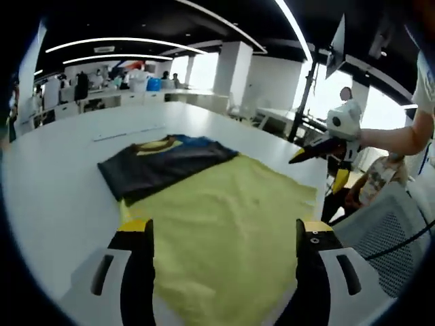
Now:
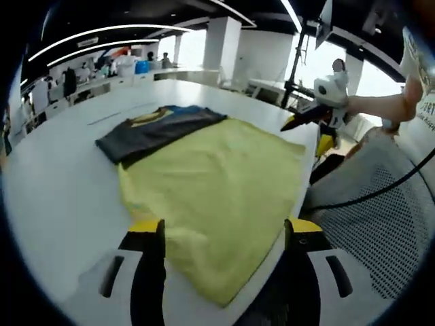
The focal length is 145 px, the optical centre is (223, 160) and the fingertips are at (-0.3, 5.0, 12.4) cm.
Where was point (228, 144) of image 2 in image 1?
[239, 188]
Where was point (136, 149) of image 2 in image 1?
[141, 185]
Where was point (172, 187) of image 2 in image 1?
[179, 234]
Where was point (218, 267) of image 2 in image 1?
[224, 318]
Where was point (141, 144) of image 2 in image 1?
[147, 179]
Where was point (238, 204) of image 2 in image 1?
[247, 259]
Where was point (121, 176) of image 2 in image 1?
[123, 215]
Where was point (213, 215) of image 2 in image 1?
[221, 270]
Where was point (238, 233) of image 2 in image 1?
[245, 287]
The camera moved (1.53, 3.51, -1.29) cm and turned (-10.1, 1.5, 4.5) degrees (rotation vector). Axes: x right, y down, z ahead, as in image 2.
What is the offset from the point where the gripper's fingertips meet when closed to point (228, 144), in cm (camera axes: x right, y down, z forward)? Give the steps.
Match in image 1: (239, 188)
Lens distortion: small
With the camera's turn undone = (239, 188) rotated by (10.1, -1.5, -4.5) degrees = (236, 161)
Shift in y = 161 - 144 = 17 px
Pixels from centre = 161 - 160 = 1 px
Depth = (focal length * move down - pixels from centre * move ahead) / shift = (145 * 3.51 - 1 * (-1.29)) / 17 = (508.95 - (-1.29)) / 17 = 510.24 / 17 = 30.0 cm
Right of the camera = (x - centre x) * depth / focal length = (228 - 223) * 30.0 / 145 = 1.0 cm
Down from the camera = (y - centre y) * depth / focal length = (144 - 160) * 30.0 / 145 = -3.3 cm
Offset = (right, down, depth) - fingertips = (1.0, -3.3, 30.0) - (-0.3, 5.0, 12.4) = (1.3, -8.3, 17.6) cm
If I closed now, would that point be between the fingertips? no
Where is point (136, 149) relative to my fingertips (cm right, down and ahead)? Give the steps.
Match in image 1: (141, 185)
Lens distortion: too large to triangulate
Depth by eye ≈ 22.8 cm
Right of the camera ≈ -15.7 cm
Down from the camera ≈ -2.0 cm
Offset = (right, down, depth) - fingertips = (-15.7, -2.0, 22.8) - (-0.3, 5.0, 12.4) = (-15.4, -7.0, 10.4) cm
If I closed now, would that point be between the fingertips? no
